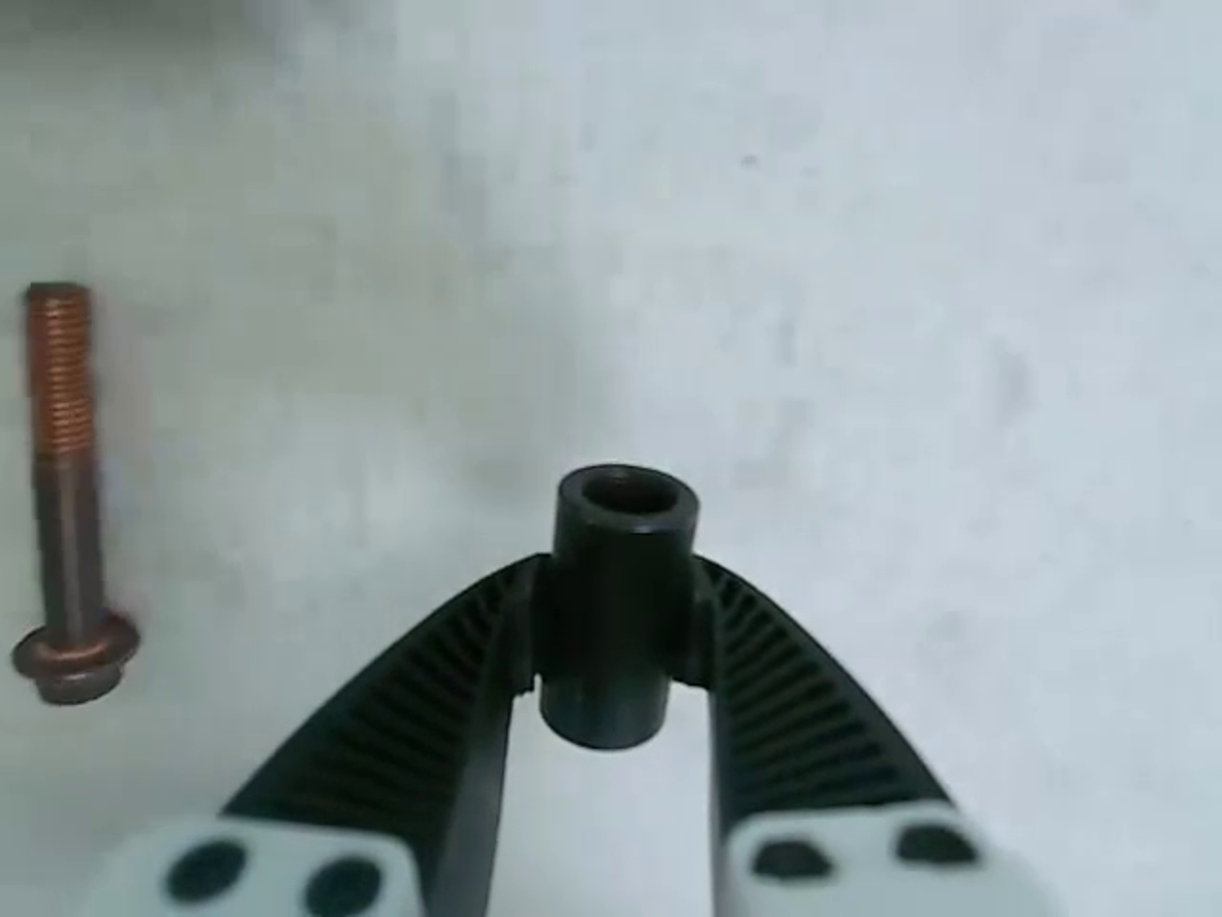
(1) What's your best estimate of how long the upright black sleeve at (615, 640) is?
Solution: I'd guess 4.0 centimeters.
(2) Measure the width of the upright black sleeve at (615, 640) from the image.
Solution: It measures about 2.1 centimeters.
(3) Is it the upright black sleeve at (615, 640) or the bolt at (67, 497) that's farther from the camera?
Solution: the bolt
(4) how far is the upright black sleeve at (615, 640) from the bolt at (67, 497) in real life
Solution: It comes to 10.0 centimeters.
